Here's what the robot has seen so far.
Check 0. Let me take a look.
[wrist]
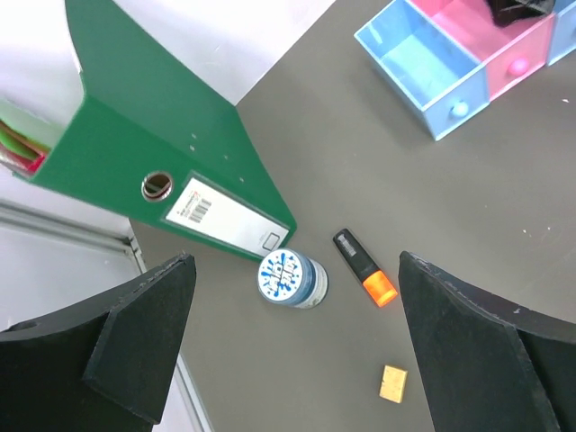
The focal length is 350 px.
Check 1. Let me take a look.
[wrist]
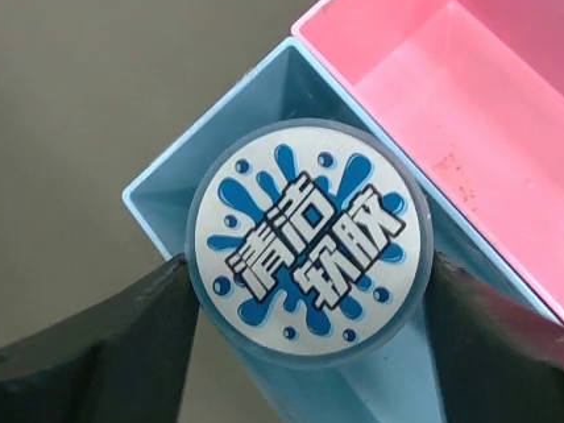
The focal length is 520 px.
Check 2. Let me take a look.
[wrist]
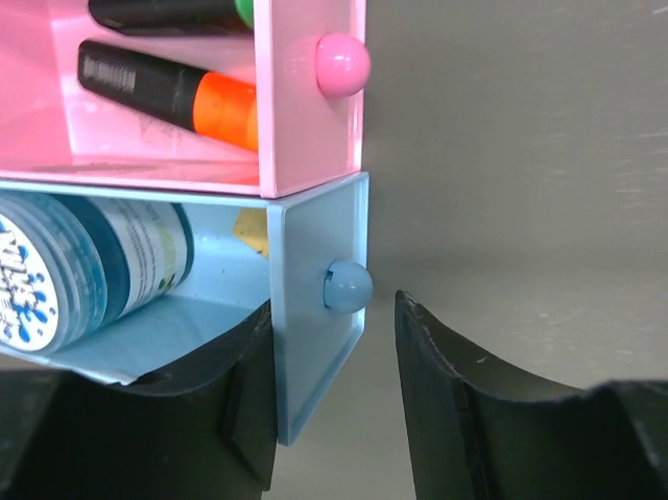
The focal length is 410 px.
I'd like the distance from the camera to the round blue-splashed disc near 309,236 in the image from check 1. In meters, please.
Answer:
0.133 metres
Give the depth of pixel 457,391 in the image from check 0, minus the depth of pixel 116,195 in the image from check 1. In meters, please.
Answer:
-0.141 metres
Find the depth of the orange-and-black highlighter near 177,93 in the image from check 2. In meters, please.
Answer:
0.169 metres
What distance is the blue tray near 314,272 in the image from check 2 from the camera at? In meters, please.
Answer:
0.127 metres
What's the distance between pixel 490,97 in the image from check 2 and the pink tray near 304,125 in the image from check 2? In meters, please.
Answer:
0.073 metres
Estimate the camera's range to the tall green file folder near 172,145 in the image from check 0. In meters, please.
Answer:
0.307 metres
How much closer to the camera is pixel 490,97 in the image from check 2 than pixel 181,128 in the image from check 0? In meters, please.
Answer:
0.210 metres
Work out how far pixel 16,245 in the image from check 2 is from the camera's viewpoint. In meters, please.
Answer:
0.145 metres
